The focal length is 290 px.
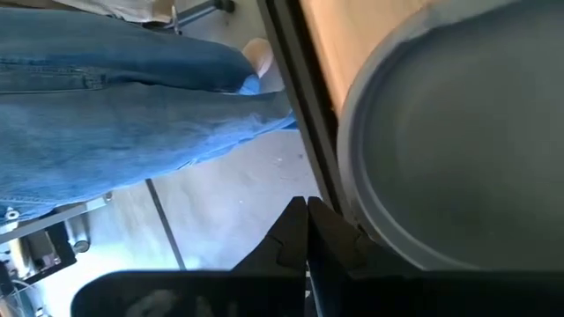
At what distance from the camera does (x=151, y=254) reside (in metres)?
1.930

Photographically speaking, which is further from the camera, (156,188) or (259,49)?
(156,188)

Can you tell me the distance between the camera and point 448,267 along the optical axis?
0.121 metres

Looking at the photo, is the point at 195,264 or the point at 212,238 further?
the point at 195,264

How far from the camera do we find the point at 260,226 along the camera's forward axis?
133.8 cm

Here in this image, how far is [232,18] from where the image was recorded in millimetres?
1111

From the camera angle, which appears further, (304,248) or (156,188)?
(156,188)

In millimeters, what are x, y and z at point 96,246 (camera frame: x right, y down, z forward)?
(-1561, 745, 2380)

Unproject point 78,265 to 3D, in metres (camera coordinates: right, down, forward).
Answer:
(-1.925, 1.014, 2.679)

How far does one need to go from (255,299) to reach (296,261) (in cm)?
2.4

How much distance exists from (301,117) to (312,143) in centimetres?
1.8

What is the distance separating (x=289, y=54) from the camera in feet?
0.560

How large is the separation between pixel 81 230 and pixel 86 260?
334mm

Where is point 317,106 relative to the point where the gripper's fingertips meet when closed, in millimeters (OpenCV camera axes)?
(10, -49, 59)

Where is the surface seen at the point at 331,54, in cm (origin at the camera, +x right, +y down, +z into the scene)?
(2.7, -5.7, 15.7)

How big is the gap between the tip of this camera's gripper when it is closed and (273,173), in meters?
1.107

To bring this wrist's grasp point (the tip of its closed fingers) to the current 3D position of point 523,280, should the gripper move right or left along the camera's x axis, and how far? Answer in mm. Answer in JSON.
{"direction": "right", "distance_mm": 18}

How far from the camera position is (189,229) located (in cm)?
164.7

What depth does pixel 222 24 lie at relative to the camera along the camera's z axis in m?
1.144

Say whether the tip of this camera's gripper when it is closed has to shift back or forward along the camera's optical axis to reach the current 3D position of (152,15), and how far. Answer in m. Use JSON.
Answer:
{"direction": "forward", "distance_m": 0.754}

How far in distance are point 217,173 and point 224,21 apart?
67.6cm

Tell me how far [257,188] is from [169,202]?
0.691 metres

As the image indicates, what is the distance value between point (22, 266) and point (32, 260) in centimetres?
6.8

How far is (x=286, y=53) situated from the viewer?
0.171 m

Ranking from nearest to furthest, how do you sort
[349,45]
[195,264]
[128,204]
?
1. [349,45]
2. [195,264]
3. [128,204]

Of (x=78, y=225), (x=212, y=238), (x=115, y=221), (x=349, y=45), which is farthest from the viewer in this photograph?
(x=78, y=225)

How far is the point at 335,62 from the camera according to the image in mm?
158
